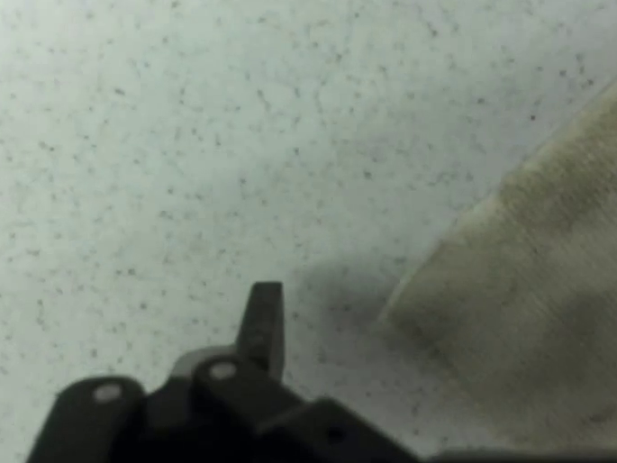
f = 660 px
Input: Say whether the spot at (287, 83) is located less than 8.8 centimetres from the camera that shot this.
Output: no
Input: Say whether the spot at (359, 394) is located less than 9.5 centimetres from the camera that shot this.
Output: no
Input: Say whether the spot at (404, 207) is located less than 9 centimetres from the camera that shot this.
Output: no
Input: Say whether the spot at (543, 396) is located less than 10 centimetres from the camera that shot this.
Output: no
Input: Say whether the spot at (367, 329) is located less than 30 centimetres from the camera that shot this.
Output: yes
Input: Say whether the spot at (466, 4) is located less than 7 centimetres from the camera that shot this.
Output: no
